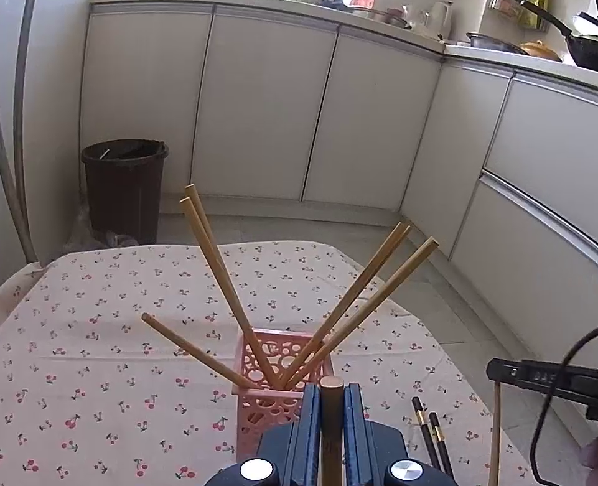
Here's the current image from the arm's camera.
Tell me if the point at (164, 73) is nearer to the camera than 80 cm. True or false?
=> False.
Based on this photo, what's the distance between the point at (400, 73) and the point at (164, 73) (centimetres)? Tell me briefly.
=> Looks like 77.2 cm.
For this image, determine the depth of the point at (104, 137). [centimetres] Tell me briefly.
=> Maybe 110.7 cm.
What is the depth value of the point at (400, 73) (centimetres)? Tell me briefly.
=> Roughly 121.4 cm from the viewpoint.
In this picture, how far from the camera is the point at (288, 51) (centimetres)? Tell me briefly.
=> That's 111.5 cm.
